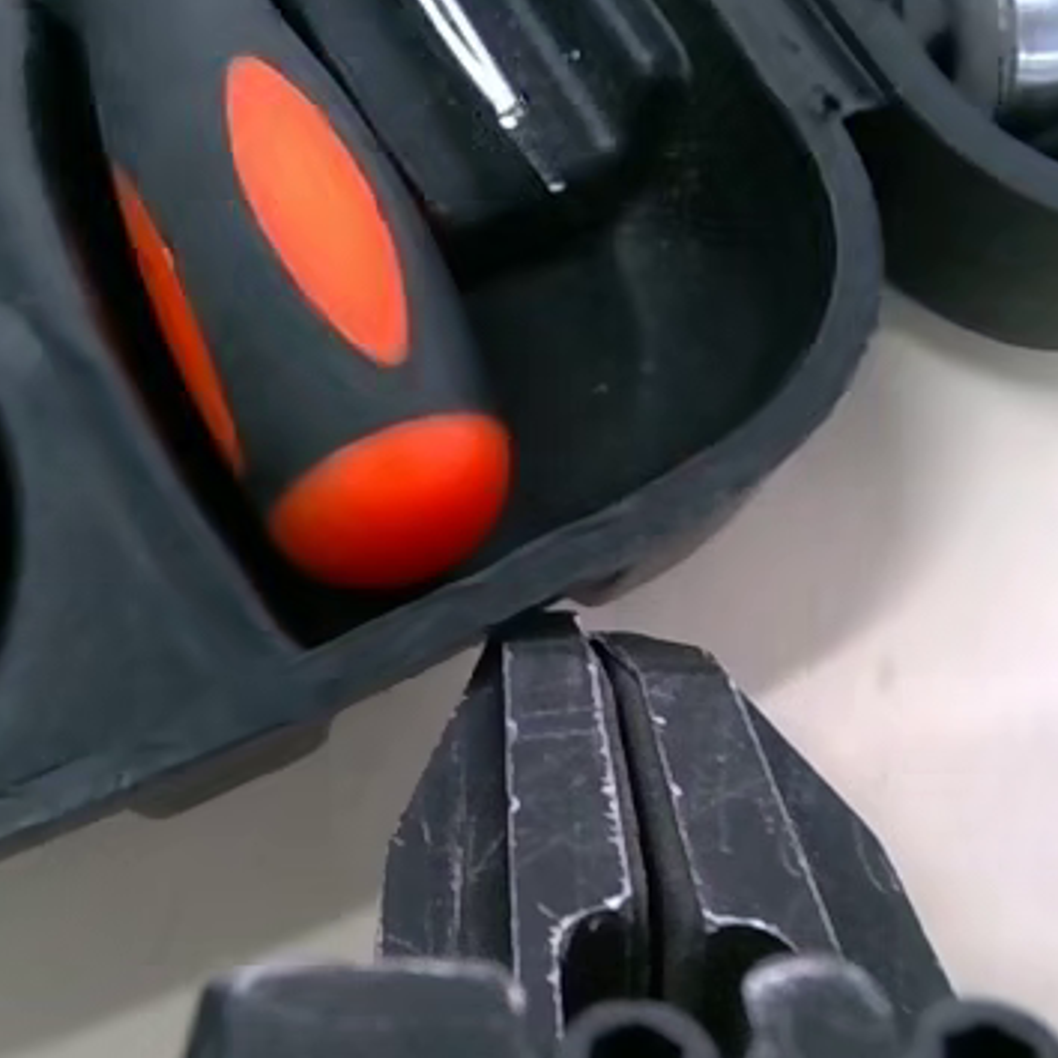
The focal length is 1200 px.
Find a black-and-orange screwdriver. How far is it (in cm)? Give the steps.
Position in the image: (312, 315)
Opposite edges: (148, 280), (393, 168)
Size in pixels = √((393 − 148)² + (280 − 168)²) = 269 px
Actual size ≈ 2.5 cm
Depth = focal length × actual size / size in pixels = 1200 × 2.5 / 269 = 11.2 cm
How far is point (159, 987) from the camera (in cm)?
11.2
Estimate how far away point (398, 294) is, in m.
0.107
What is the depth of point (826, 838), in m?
0.070
